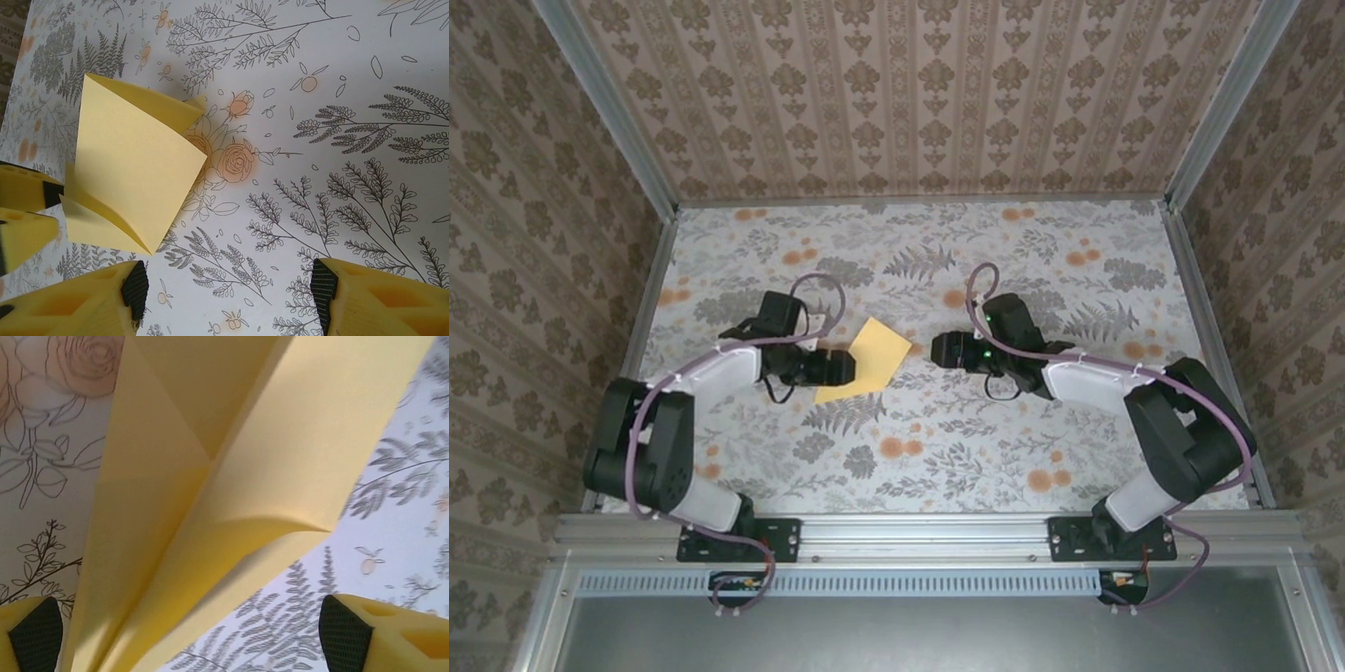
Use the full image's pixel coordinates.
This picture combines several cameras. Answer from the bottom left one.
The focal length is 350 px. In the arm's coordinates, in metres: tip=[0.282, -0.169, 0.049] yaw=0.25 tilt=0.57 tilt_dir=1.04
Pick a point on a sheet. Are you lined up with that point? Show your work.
Sheet: pixel (253, 447)
Going straight down, the gripper lands at: (173, 596)
Error right in the picture ~ 0.024 m
Error up in the picture ~ 0.044 m
Picture right, in the arm's axes = (cos(yaw), sin(yaw)) = (cos(0.25), sin(0.25)) = (0.969, 0.247)
Picture up, in the arm's axes = (-sin(yaw), cos(yaw)) = (-0.247, 0.969)
Move = error right * picture right + error up * picture up = 0.024 * (0.969, 0.247) + 0.044 * (-0.247, 0.969) = (0.012, 0.049) m
Target = tip + move = (0.282, -0.169) + (0.012, 0.049) = (0.294, -0.120) m
Length of the move = sqrt(0.012**2 + 0.049**2) = 0.050 m
Lined up (within 0.02 m)? 0.050 >= 0.02, so no
